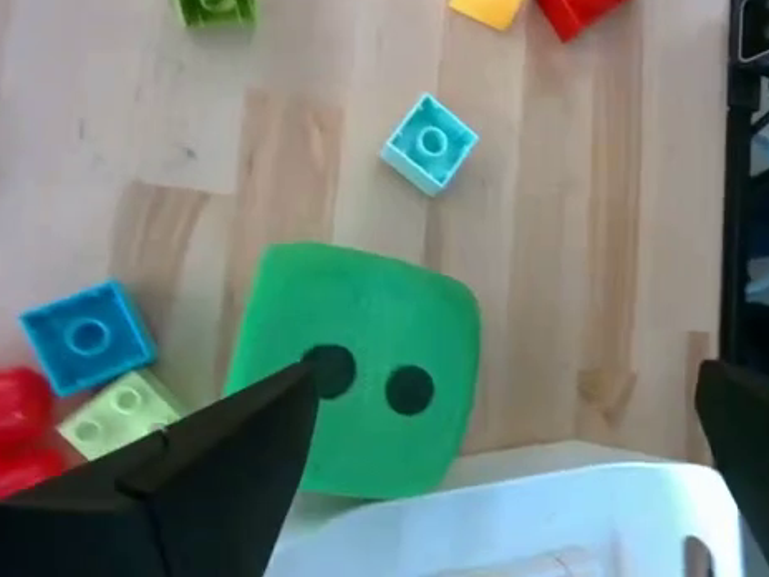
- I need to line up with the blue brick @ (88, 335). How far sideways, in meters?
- 0.147 meters to the left.
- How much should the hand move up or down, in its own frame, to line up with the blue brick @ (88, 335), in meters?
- 0.027 meters down.
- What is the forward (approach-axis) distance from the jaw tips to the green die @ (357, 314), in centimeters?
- 6.2 centimeters.
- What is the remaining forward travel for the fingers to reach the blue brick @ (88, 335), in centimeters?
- 8.0 centimeters.
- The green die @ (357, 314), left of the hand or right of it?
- Left.
